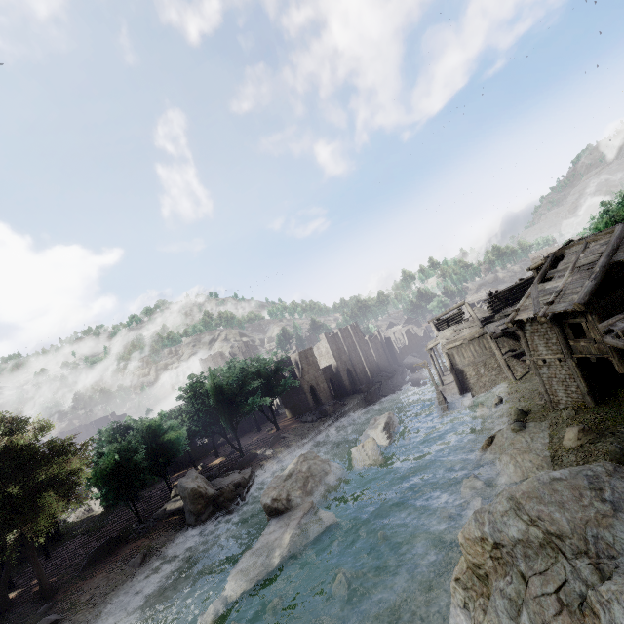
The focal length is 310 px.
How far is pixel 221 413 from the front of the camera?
35312 mm

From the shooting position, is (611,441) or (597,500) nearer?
(597,500)

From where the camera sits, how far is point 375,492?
75.8ft

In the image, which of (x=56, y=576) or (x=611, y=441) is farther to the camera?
(x=56, y=576)

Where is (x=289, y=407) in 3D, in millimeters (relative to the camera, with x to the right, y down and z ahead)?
(-3924, 16282, 53438)

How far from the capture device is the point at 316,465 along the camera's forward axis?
87.4ft

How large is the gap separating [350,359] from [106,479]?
45.2 m

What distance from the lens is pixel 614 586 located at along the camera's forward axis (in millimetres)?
6566

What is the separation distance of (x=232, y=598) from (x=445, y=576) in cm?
1097

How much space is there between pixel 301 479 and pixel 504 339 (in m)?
25.6

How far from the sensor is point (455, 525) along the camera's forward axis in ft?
52.0

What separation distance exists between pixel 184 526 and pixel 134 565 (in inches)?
175

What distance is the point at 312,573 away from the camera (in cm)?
1703

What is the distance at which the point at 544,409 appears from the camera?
21.6m

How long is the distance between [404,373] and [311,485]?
47566 millimetres

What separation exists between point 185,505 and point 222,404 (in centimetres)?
1240

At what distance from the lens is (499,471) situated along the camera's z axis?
58.7ft

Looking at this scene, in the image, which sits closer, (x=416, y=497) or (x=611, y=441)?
(x=611, y=441)

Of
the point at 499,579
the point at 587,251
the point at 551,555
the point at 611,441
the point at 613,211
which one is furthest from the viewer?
the point at 613,211

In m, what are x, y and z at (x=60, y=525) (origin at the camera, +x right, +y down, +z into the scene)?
(-32.16, 27.29, 39.97)

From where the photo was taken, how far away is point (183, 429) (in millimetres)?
32406

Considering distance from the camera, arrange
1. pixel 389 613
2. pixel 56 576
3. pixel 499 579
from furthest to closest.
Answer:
pixel 56 576 > pixel 389 613 > pixel 499 579

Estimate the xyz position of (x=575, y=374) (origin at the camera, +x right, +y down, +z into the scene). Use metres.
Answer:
(15.33, 3.66, 18.14)
